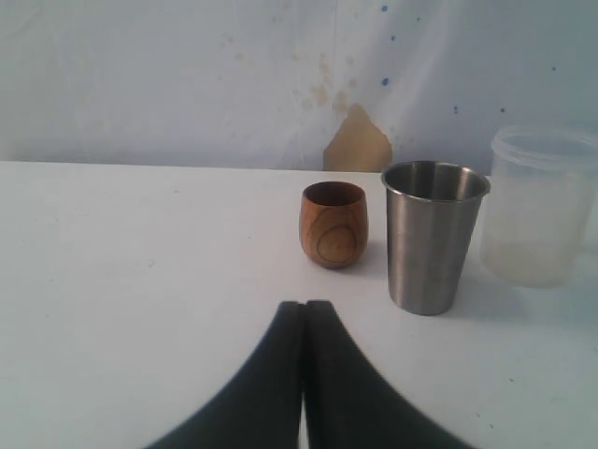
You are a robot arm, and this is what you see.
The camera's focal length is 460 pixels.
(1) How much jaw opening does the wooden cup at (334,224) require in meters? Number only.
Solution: 0.071
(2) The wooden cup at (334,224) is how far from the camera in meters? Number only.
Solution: 0.459
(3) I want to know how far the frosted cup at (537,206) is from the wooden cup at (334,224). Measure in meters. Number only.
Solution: 0.189
